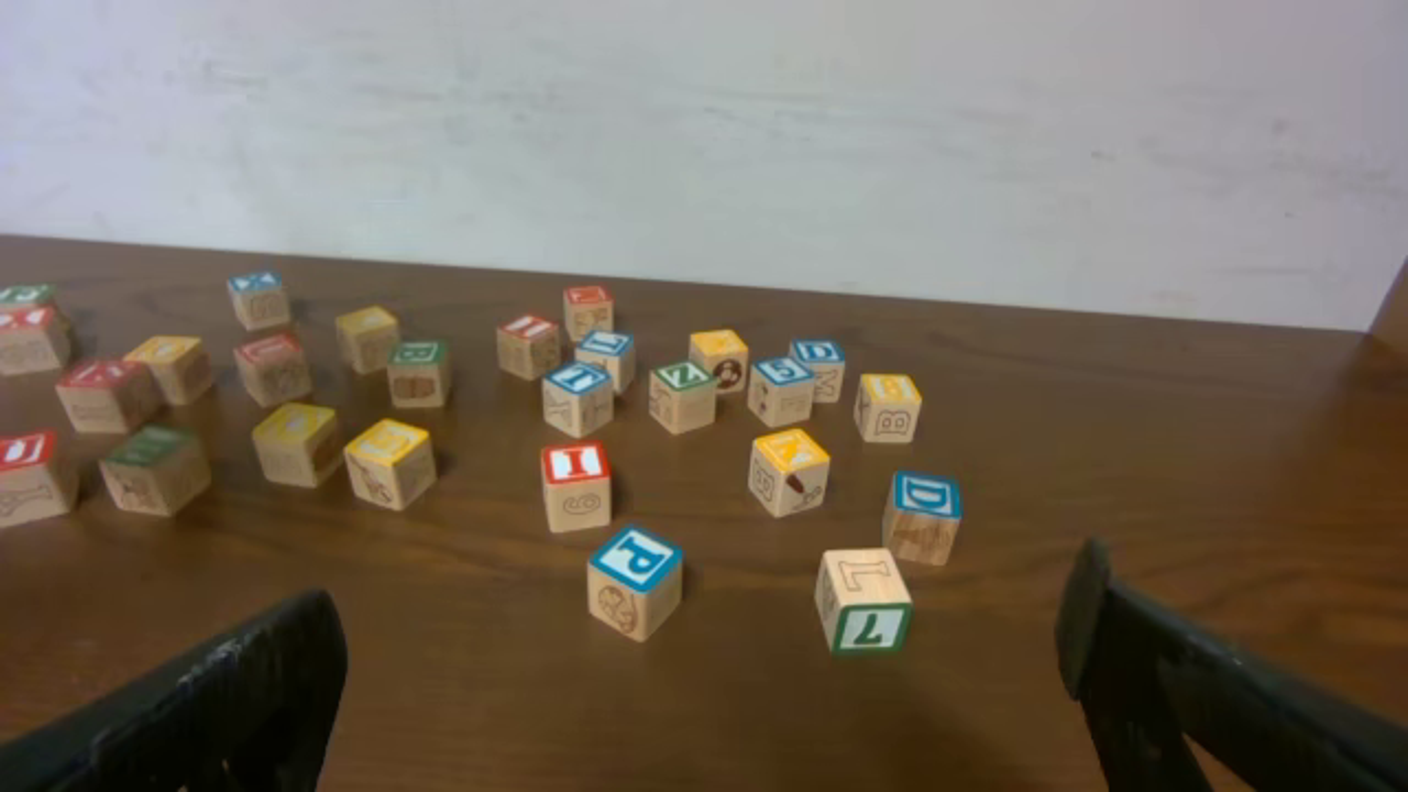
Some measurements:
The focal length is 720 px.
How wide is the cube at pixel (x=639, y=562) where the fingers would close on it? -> It's about 1.6 inches across.
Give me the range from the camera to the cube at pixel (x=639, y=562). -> It's 11.5 inches away.
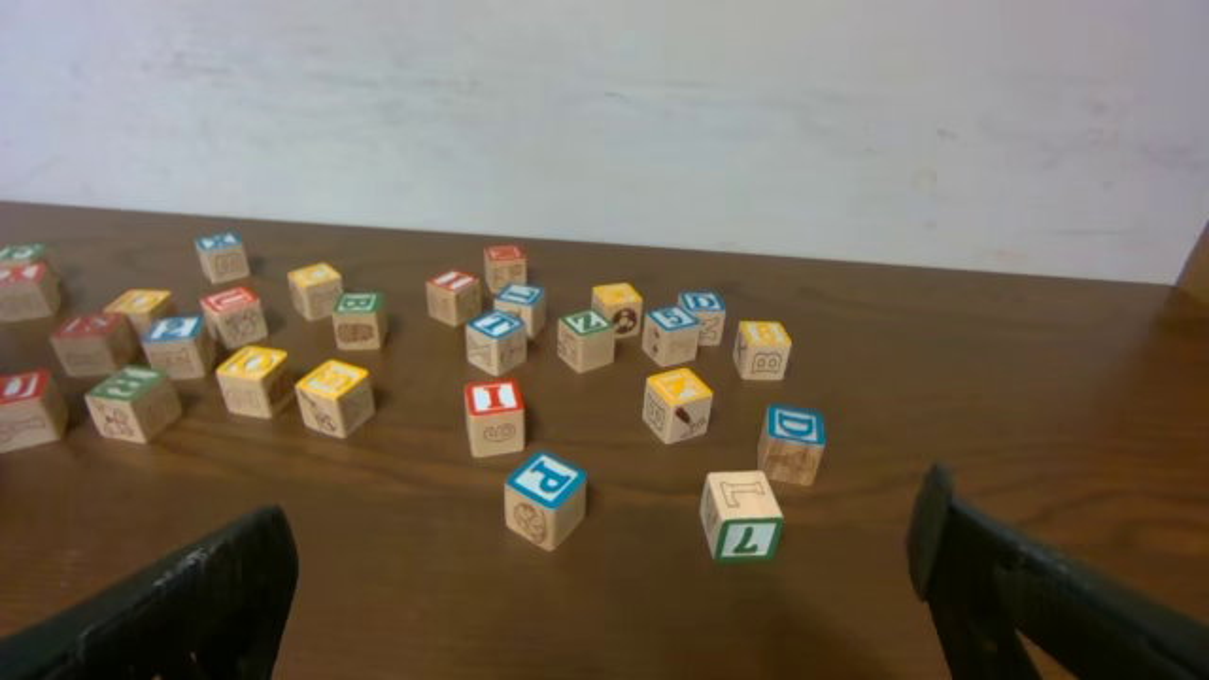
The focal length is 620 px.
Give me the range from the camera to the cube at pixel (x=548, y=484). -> It's 11.5 inches away.
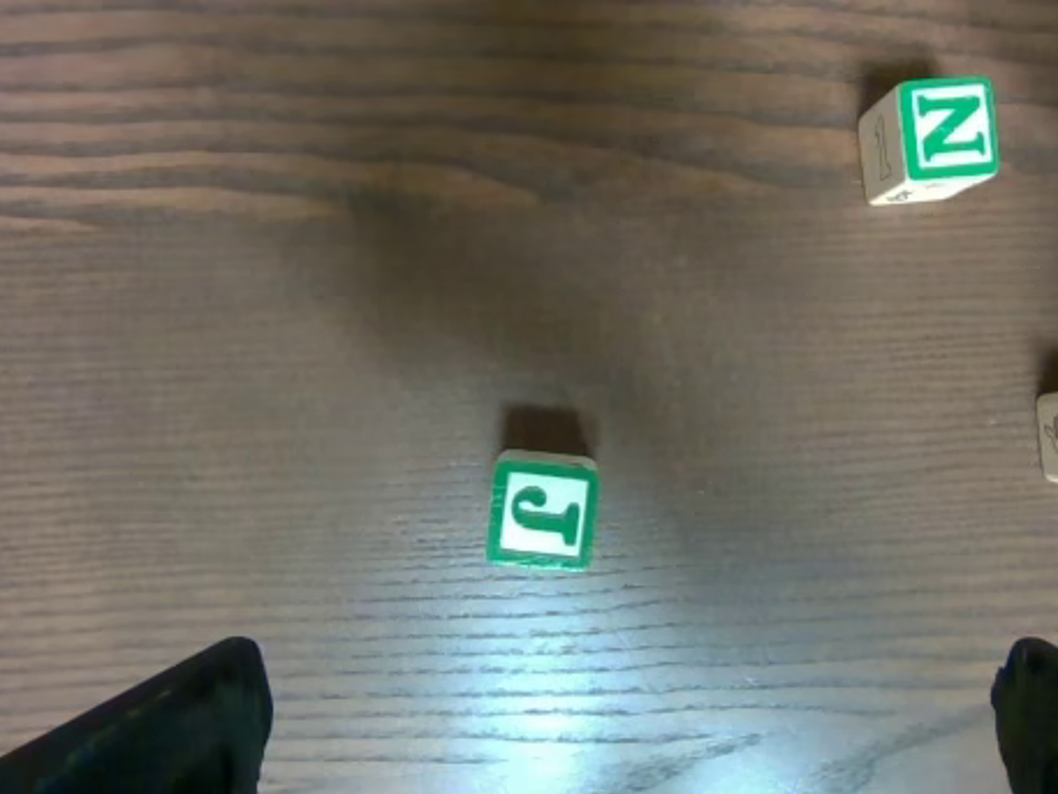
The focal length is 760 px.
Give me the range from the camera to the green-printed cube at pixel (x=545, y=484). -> It's 8.4 inches away.
